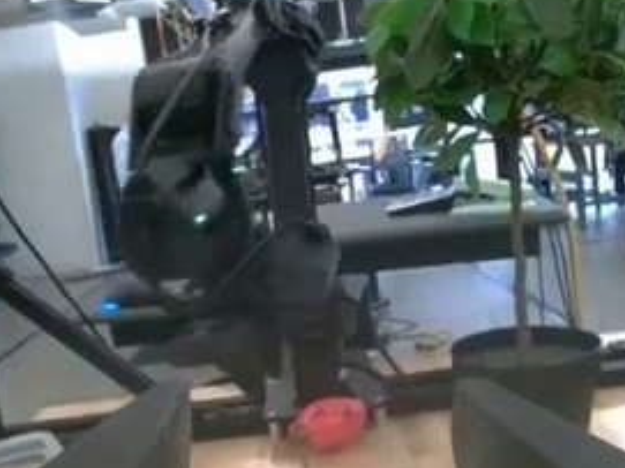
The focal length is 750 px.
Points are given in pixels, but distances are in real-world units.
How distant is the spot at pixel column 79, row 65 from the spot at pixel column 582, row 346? Just about 5218 millimetres.
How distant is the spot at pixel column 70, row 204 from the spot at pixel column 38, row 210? Just about 234 millimetres.
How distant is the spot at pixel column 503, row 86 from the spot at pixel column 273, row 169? Just about 263 millimetres.
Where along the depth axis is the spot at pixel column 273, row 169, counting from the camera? Roughly 729 millimetres.
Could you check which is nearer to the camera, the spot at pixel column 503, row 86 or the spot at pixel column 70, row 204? That's the spot at pixel column 503, row 86.
